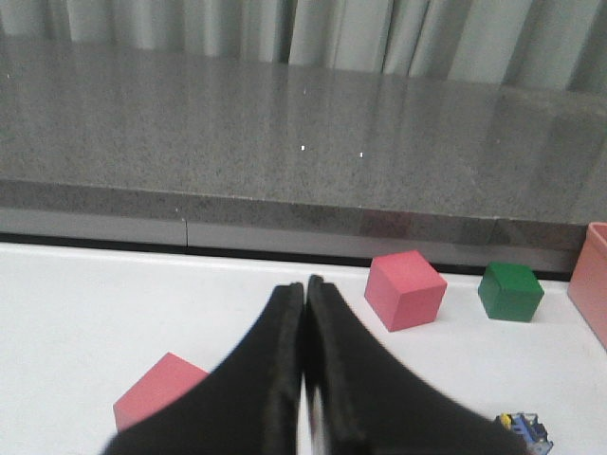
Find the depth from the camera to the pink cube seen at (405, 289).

492 mm

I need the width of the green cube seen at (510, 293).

72 mm

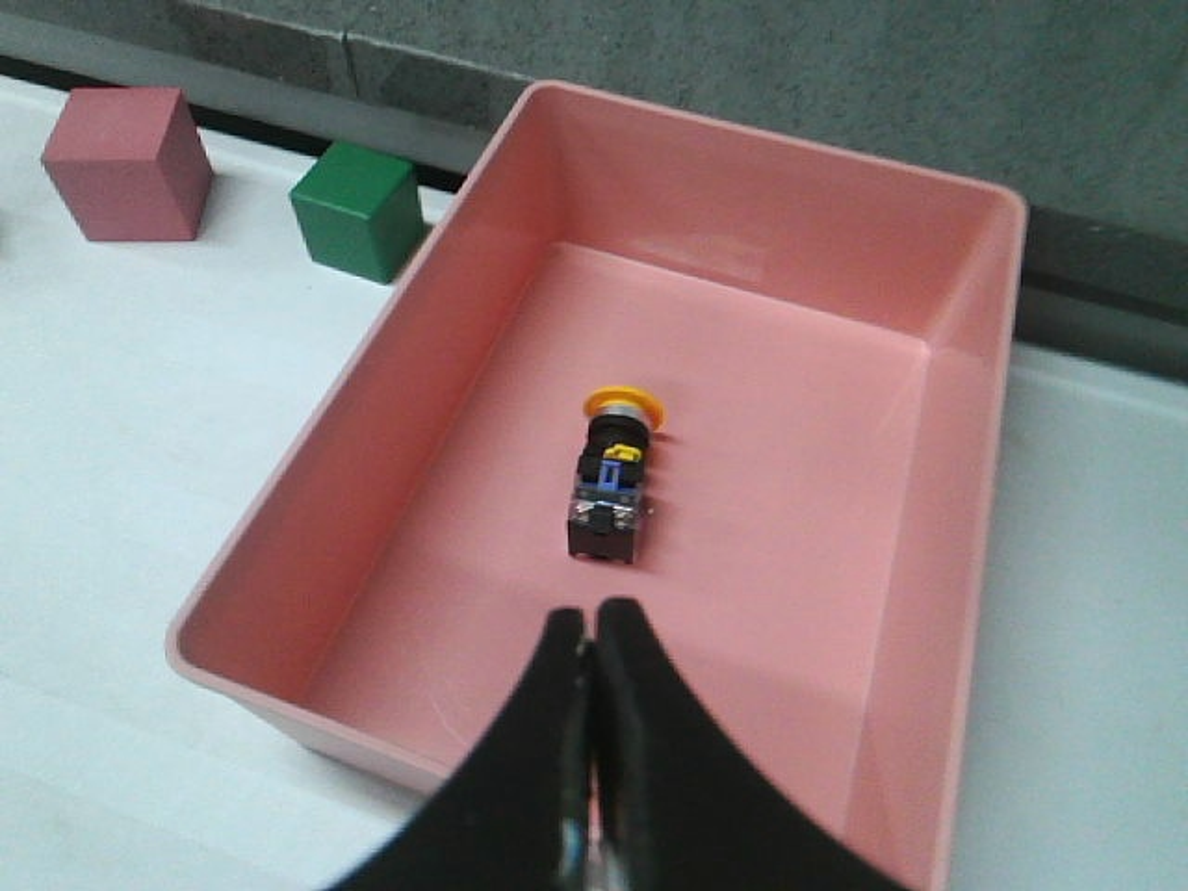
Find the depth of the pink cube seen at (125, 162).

478 mm

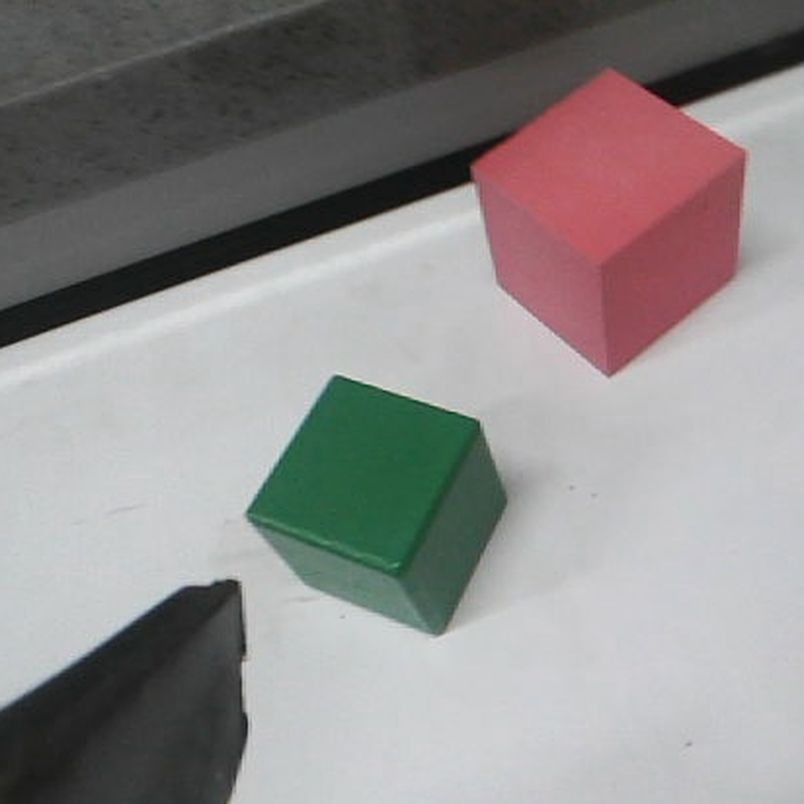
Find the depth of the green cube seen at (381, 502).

252 mm

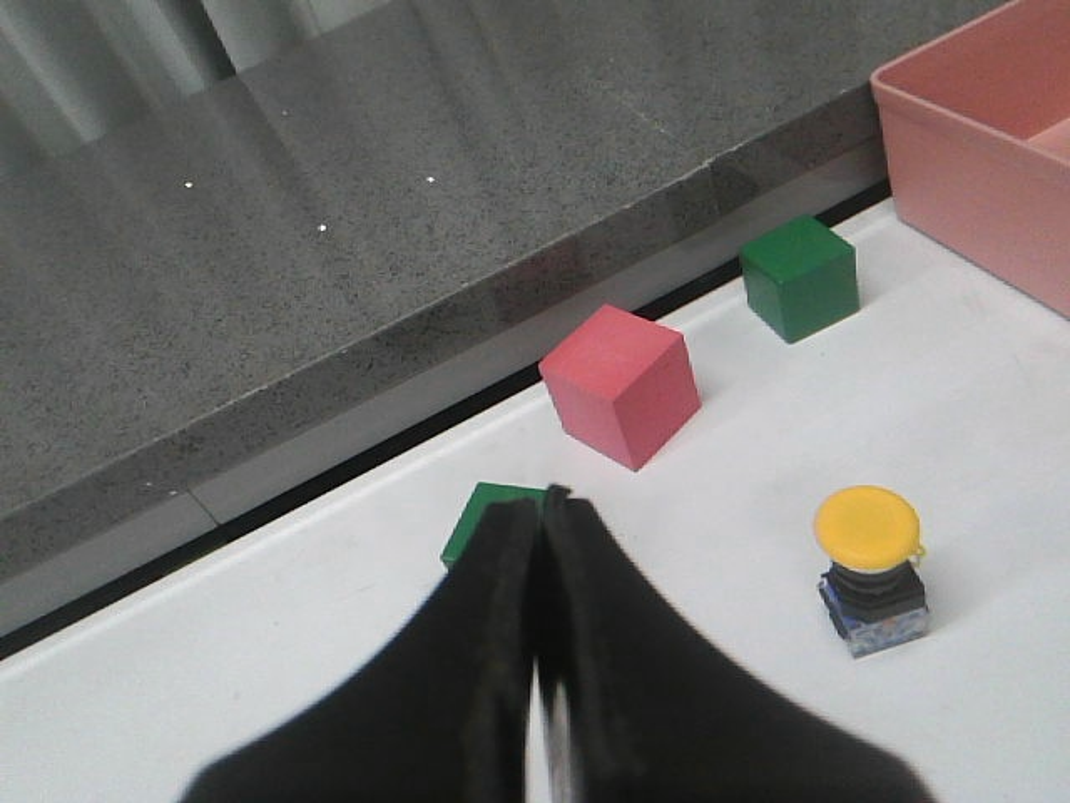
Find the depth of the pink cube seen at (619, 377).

442 mm

